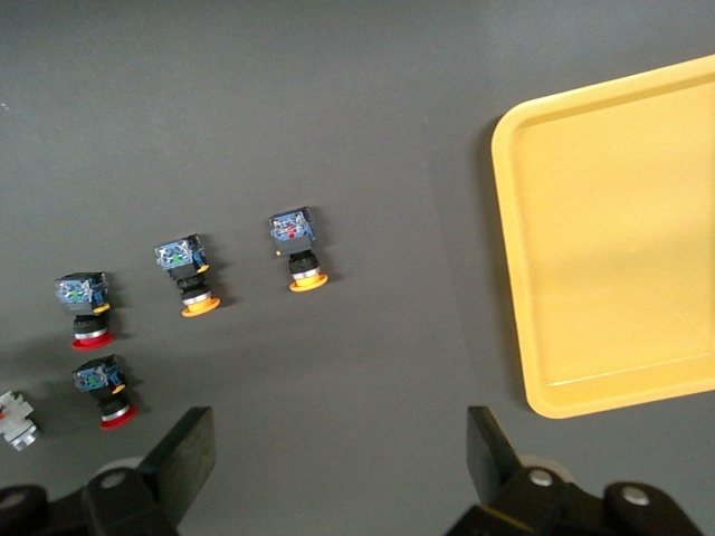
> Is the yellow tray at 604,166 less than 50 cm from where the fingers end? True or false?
True.
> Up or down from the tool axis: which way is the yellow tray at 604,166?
Up.
